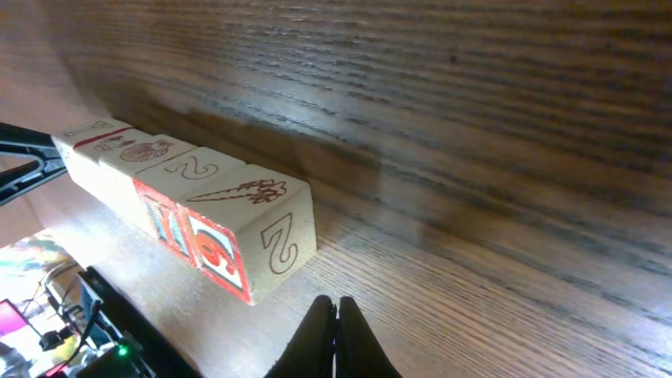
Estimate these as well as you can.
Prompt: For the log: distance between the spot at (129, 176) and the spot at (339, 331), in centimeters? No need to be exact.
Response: approximately 9 centimeters

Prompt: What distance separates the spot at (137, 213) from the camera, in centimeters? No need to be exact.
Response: approximately 13 centimeters

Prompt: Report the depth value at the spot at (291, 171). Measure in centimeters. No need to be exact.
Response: approximately 11 centimeters

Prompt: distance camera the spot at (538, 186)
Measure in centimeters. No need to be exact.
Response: approximately 7 centimeters

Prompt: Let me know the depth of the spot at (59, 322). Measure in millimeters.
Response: approximately 1954 millimeters

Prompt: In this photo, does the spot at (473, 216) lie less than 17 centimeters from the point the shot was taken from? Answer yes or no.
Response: yes

